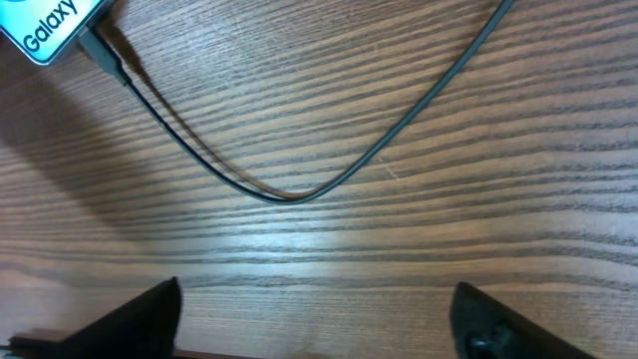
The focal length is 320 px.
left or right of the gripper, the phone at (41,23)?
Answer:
left
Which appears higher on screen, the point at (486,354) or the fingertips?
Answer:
the fingertips
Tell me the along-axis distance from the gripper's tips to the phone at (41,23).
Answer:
13.7 centimetres
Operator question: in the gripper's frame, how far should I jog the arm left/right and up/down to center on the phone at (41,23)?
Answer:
left 16.3 centimetres; up 7.6 centimetres
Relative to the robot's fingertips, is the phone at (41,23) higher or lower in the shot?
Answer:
higher
